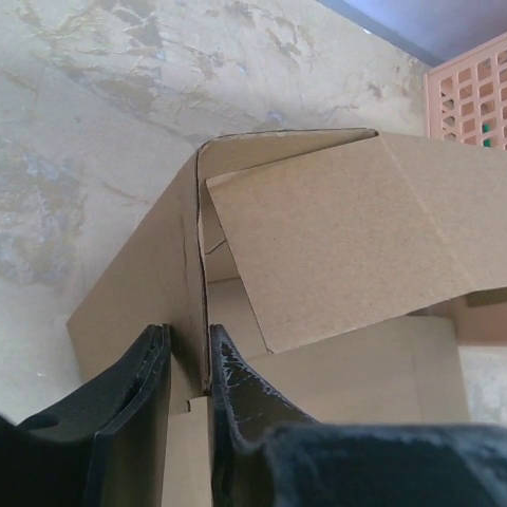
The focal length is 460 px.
Is the thin cardboard at (362, 224) on the left or right of the gripper as seen in the photo? Return JSON.
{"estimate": "right"}
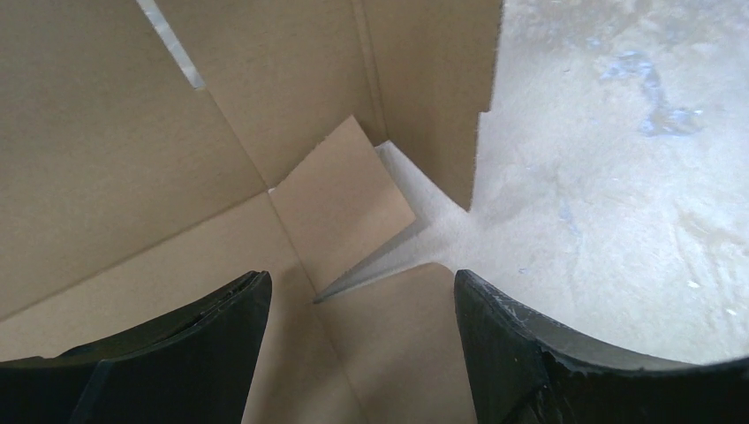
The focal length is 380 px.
Is the box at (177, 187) on the left or right of the gripper as seen in the photo? Return JSON.
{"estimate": "left"}
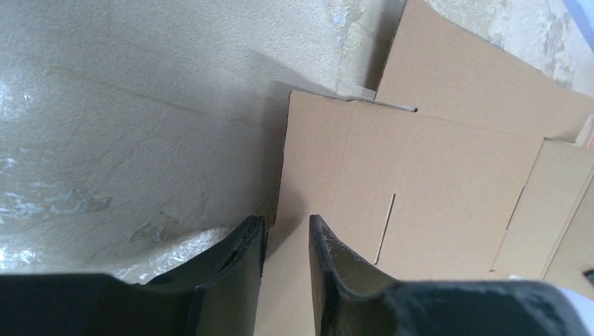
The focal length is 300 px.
Is the cardboard at (452, 76) on the left or right of the gripper as seen in the photo? Return JSON.
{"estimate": "right"}
